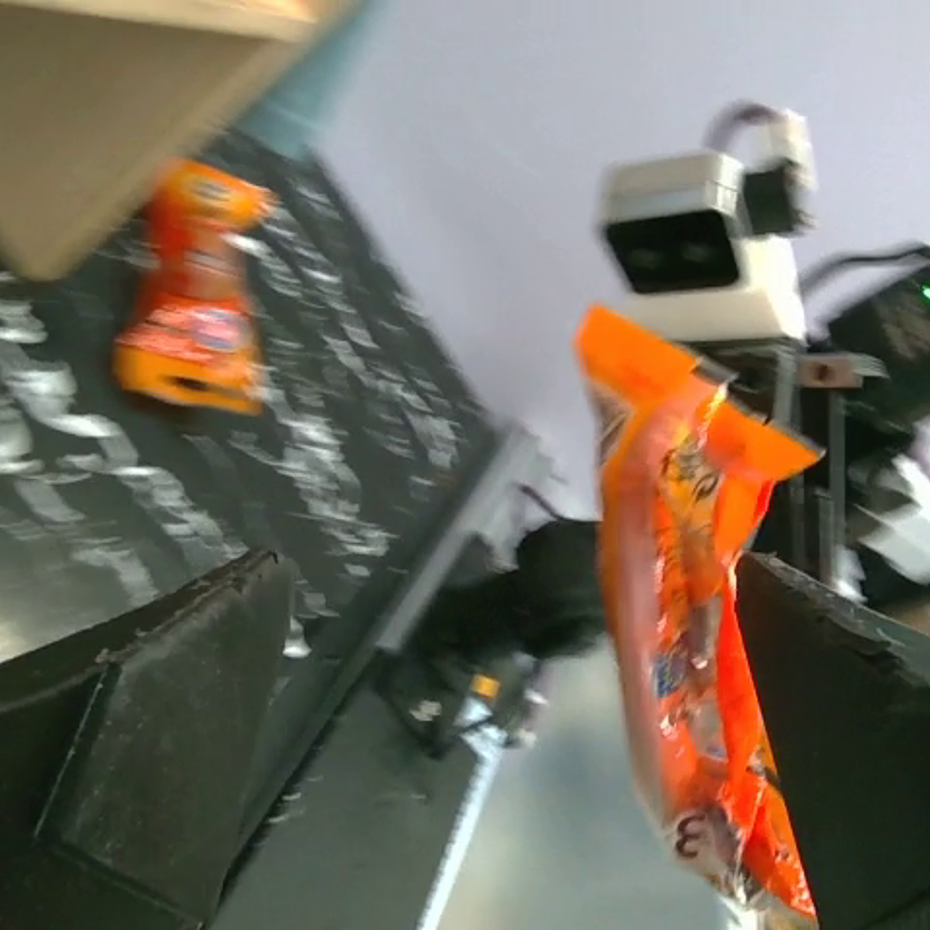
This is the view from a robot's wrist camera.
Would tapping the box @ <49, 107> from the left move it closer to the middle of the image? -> yes
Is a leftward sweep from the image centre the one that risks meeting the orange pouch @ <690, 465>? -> no
